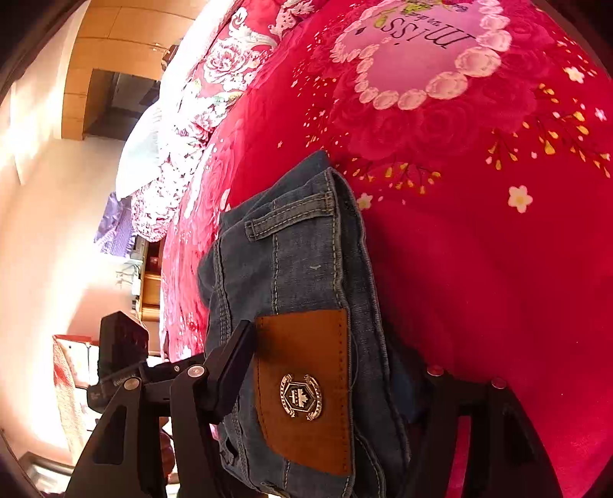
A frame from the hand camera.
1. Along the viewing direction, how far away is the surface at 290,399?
100 mm.
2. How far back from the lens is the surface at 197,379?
71 mm.
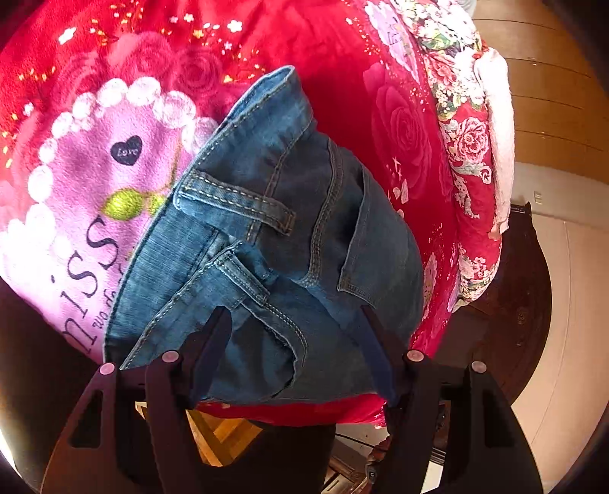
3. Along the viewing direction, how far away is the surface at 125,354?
112 mm.
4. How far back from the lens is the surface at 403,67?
299 mm.
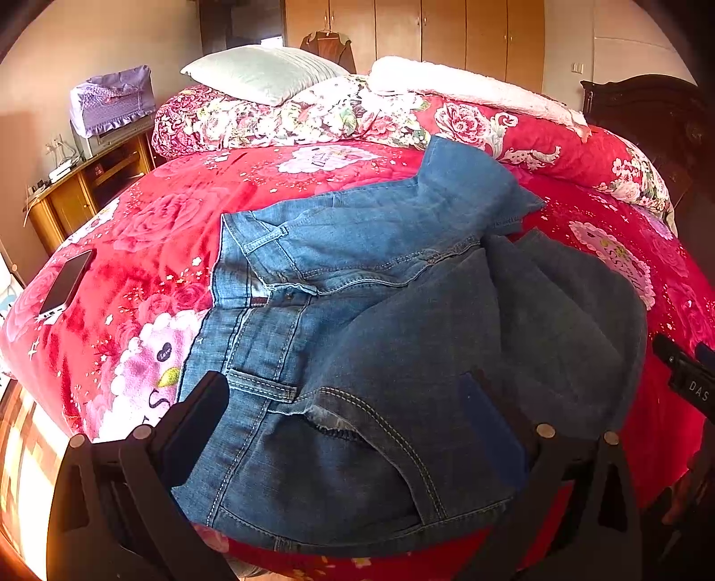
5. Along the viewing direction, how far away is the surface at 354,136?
629 mm.
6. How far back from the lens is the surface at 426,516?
105 mm.
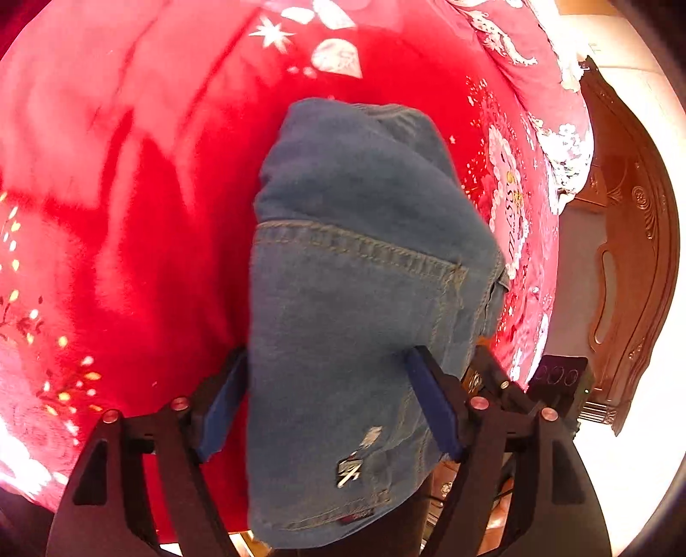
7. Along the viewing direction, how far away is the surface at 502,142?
296 mm.
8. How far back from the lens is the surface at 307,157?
89 mm.
